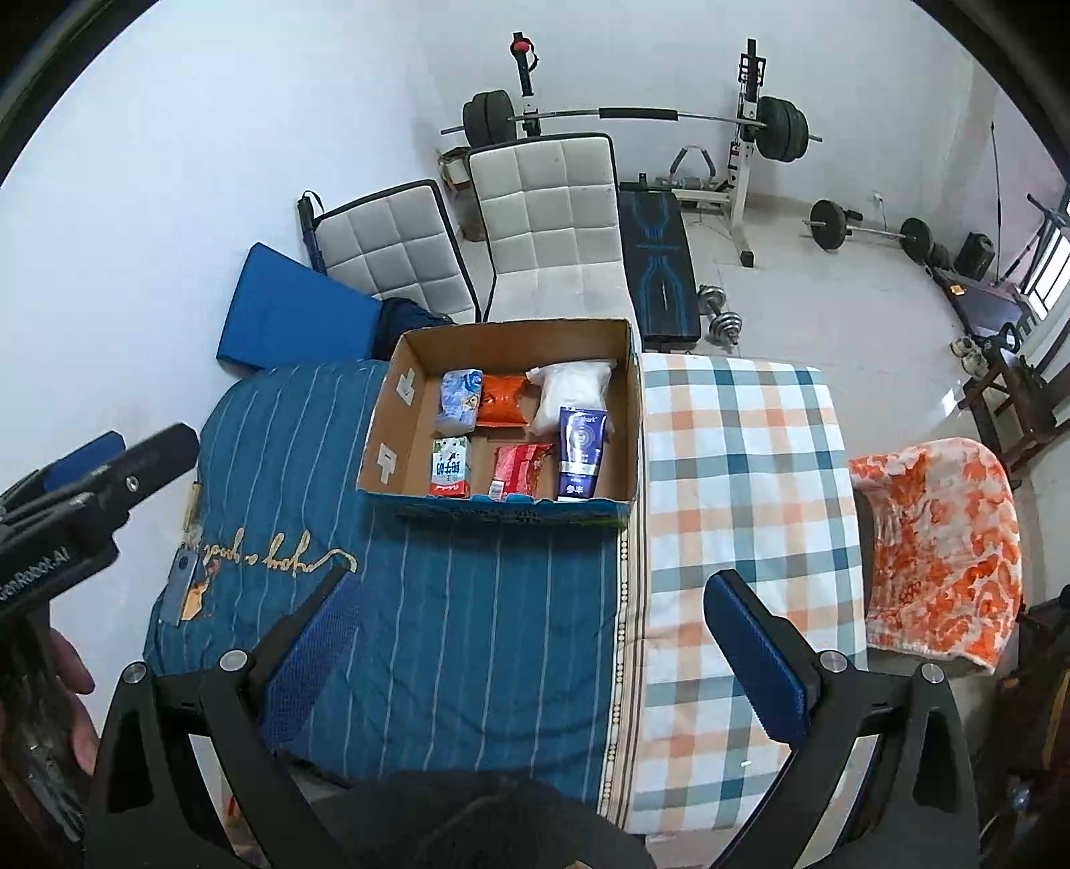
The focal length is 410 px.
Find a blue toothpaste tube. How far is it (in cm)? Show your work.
Position in the image: (581, 426)
Edges: (560, 454), (601, 454)
Span in pixels = 601 - 560 = 41 px
True span: about 5.4 cm
Depth = focal length * true span / span in pixels = 410 * 5.4 / 41 = 54.0 cm
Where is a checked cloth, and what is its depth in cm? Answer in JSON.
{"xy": [748, 480], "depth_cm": 53.5}
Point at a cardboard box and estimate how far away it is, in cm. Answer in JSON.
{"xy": [395, 472], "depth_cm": 59.8}
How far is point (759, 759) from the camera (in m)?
0.37
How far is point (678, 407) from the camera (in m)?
0.60
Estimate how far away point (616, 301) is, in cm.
113.8
